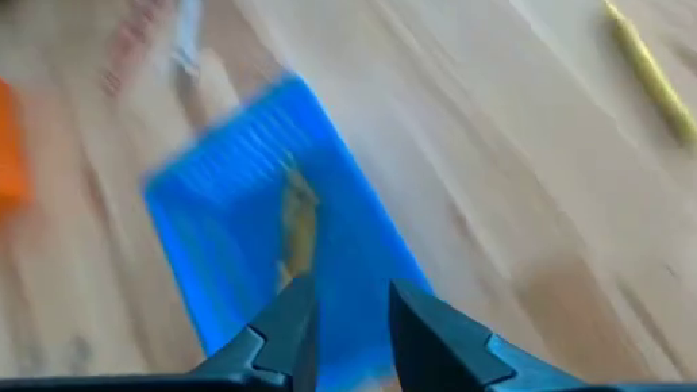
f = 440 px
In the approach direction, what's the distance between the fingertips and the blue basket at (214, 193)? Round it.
18 centimeters
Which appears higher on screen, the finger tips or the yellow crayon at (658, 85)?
the yellow crayon at (658, 85)
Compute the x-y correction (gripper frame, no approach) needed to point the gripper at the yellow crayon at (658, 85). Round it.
right by 16 centimeters and up by 4 centimeters
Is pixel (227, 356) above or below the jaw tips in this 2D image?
below
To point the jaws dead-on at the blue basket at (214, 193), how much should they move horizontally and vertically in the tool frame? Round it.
left by 8 centimeters and down by 3 centimeters
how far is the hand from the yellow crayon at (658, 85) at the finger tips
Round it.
22 centimeters
